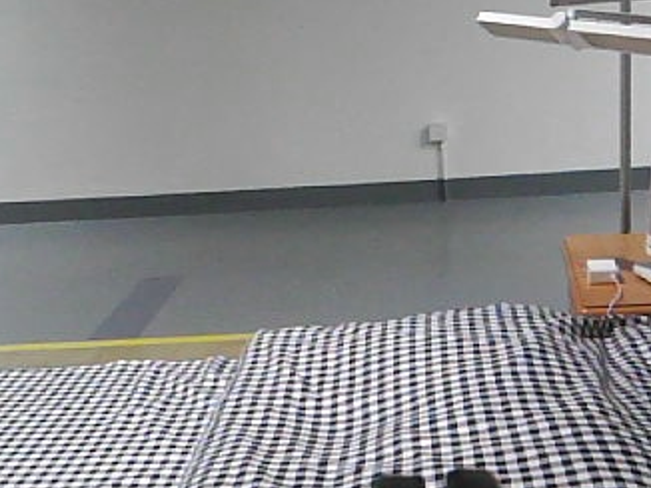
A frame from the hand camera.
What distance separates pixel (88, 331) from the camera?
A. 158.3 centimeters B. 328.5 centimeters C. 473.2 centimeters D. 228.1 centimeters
B. 328.5 centimeters
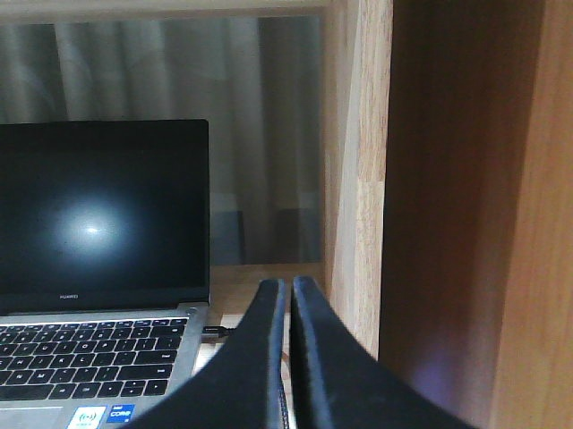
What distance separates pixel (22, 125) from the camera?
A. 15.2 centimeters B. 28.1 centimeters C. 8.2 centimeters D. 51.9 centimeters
D. 51.9 centimeters
